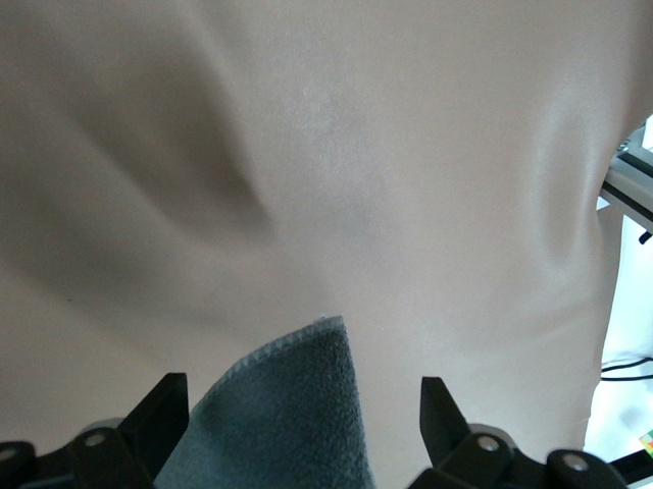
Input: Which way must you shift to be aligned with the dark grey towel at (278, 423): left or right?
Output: left
